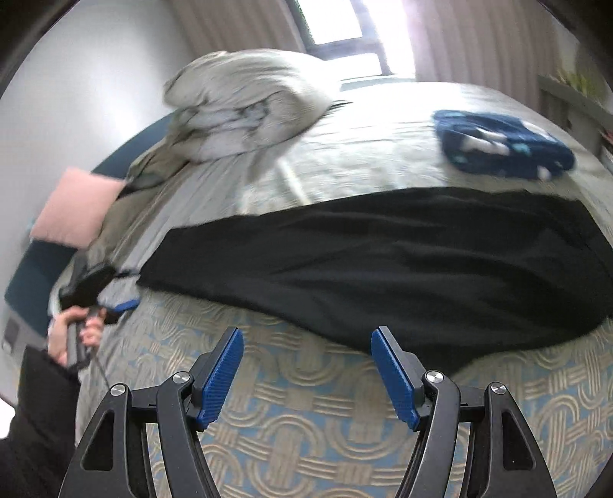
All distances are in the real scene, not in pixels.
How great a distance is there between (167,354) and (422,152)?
0.553 metres

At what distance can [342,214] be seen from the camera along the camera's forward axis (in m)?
0.325

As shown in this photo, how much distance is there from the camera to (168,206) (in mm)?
655

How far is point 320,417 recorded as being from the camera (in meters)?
0.167

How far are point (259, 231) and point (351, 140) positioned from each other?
1.142 feet

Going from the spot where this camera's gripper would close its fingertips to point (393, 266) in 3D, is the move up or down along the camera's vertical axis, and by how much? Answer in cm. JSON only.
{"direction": "up", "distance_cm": 3.8}

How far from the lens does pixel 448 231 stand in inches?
9.42

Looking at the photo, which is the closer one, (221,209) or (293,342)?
(293,342)

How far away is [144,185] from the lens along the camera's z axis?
0.827 m

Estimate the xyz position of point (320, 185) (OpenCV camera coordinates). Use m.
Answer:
(0.024, -0.150, 0.411)

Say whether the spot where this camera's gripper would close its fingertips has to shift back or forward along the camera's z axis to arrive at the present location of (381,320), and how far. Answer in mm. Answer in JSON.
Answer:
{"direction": "forward", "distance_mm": 66}

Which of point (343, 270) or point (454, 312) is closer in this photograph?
point (454, 312)

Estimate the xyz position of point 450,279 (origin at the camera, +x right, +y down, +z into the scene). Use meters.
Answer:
(0.139, 0.012, 0.202)

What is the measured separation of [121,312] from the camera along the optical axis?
36.7 centimetres

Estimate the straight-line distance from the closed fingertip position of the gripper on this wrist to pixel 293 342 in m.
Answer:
0.102

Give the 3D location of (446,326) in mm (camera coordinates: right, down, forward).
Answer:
(116, 49, 170)

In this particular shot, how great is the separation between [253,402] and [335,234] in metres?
0.222

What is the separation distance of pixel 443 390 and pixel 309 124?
2.593ft

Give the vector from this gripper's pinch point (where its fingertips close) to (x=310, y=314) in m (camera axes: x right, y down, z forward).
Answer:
(0.002, 0.009, 0.099)

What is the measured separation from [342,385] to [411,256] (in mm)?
150

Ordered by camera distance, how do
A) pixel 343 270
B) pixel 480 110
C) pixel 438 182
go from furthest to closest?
1. pixel 480 110
2. pixel 438 182
3. pixel 343 270

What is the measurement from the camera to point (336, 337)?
20.2 centimetres

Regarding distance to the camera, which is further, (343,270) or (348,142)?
(348,142)

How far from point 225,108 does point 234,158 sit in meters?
0.188

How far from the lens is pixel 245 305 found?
279 millimetres

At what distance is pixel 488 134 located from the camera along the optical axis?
0.255m

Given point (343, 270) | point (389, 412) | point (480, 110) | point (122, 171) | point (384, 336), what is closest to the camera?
point (384, 336)
